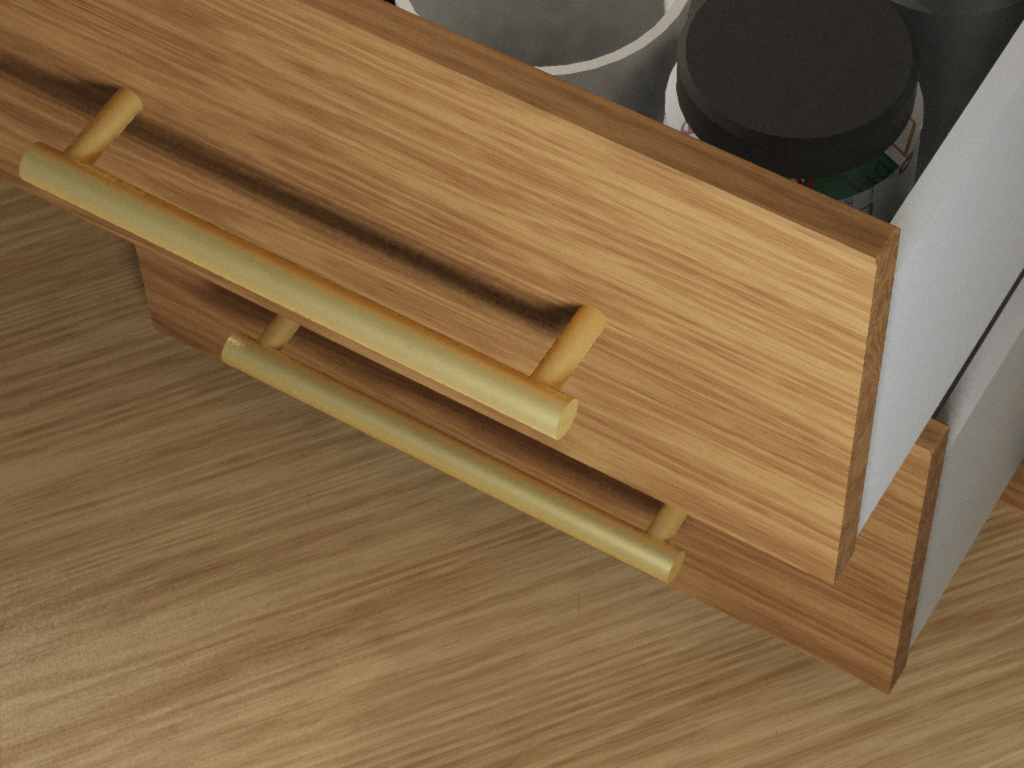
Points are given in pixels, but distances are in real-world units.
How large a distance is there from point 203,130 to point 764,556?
24.2 cm

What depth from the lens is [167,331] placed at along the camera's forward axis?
3.227 ft

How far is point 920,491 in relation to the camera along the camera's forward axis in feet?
2.626

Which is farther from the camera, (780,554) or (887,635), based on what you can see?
(887,635)

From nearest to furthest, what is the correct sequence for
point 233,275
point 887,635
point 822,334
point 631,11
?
point 822,334 → point 233,275 → point 631,11 → point 887,635

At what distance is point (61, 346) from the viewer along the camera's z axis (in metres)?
1.006

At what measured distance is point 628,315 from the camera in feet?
2.277

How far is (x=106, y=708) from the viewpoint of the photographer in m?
0.923

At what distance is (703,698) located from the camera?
92.0 centimetres

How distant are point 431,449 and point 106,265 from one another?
210mm

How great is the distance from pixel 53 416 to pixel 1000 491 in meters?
0.328

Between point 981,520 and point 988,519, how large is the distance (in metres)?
0.028

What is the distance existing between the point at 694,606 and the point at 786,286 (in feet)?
1.006

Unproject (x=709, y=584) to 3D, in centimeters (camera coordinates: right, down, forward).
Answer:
(6.4, 6.5, 90.9)

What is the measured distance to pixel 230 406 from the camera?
38.96 inches

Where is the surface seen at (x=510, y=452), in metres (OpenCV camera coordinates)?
(0.000, 0.022, 0.915)

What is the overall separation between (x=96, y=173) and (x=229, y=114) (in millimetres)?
37

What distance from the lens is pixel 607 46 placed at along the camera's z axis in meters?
0.799

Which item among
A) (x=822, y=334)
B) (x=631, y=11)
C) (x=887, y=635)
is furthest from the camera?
(x=887, y=635)

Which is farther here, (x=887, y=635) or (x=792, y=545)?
(x=887, y=635)

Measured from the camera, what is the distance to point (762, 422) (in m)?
0.697

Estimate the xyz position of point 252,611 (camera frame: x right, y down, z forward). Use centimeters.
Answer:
(-8.7, 7.6, 94.3)
